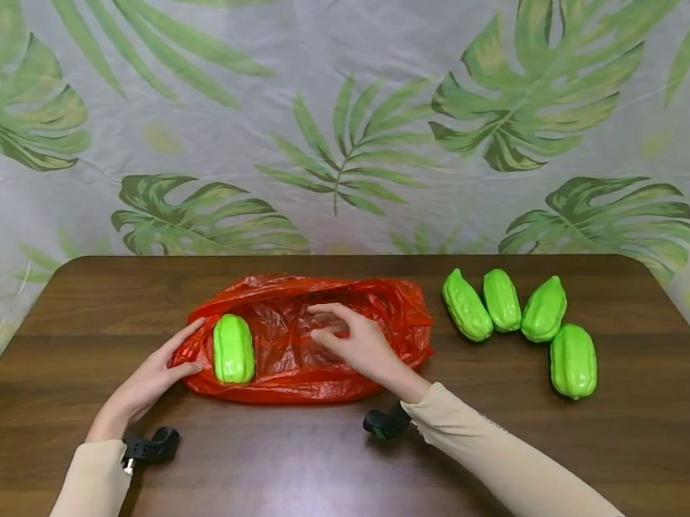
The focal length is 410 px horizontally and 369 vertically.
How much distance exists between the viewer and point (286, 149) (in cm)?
52.1

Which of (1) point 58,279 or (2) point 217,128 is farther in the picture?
(1) point 58,279

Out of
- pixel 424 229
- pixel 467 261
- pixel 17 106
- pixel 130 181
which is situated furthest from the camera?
pixel 467 261

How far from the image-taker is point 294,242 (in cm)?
67.1

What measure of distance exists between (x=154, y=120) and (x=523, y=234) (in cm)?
57.1

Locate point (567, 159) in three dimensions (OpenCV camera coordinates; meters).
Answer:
(0.299, -0.147, 0.548)

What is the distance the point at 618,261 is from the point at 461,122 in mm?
459

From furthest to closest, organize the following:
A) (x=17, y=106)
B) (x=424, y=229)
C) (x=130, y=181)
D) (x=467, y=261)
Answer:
(x=467, y=261) → (x=424, y=229) → (x=130, y=181) → (x=17, y=106)

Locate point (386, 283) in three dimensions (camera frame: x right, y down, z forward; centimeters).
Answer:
(5.9, 4.0, 58.8)

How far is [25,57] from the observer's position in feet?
1.382

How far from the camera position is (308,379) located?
516 mm

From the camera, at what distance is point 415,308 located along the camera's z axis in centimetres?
53.7

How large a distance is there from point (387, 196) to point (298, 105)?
189 millimetres

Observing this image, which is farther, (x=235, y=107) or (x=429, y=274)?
(x=429, y=274)

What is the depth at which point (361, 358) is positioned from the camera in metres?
0.441

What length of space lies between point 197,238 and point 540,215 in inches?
21.57

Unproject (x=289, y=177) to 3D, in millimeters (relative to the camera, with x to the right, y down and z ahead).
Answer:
(-76, -123, 556)

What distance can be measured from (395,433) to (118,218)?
0.523 meters

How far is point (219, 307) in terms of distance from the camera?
55.4 centimetres

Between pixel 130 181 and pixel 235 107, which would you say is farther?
pixel 130 181

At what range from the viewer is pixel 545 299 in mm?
589

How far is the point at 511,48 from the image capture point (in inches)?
16.86

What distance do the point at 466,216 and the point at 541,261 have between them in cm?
19.7
